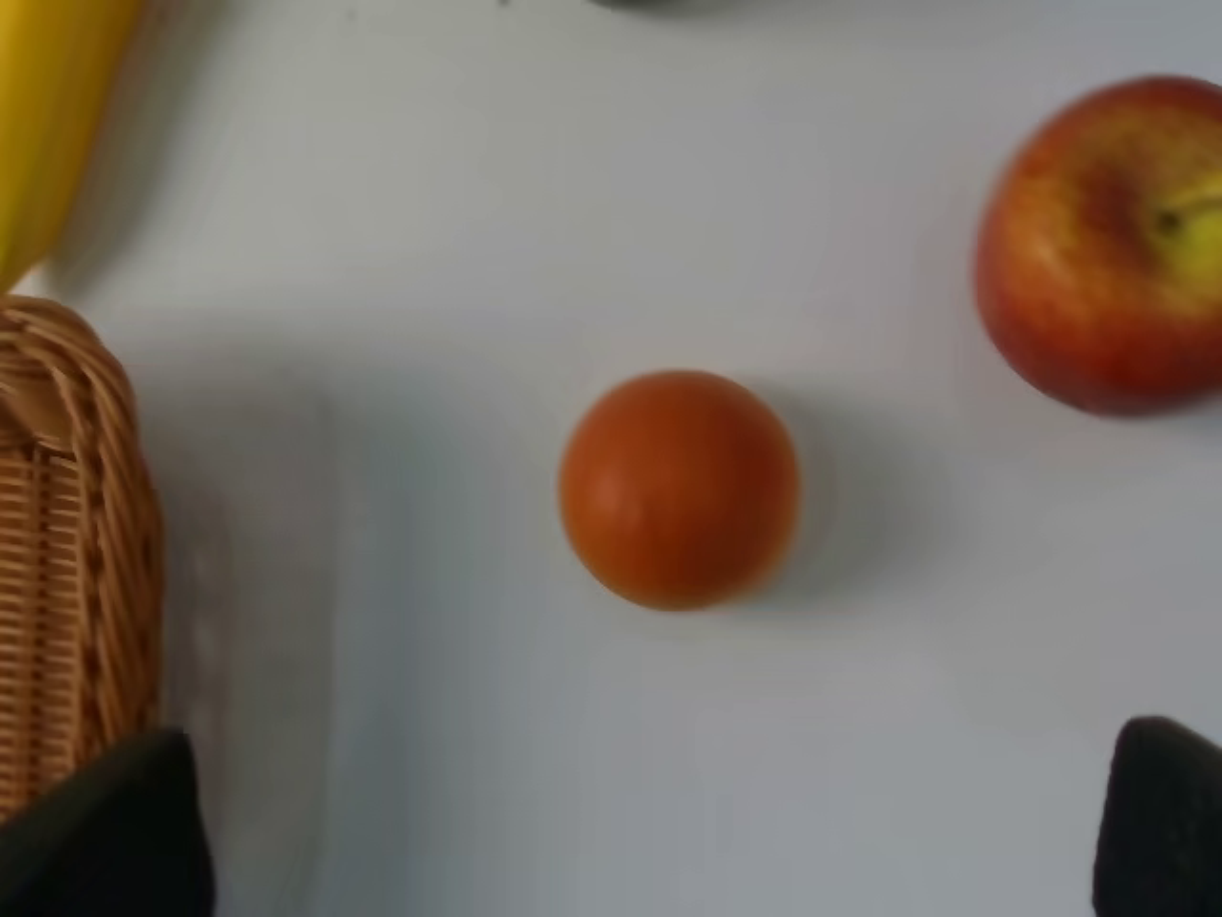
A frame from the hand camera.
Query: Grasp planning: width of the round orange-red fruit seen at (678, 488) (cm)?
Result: 6.8 cm.
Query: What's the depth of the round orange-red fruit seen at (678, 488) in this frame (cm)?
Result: 31.5 cm.
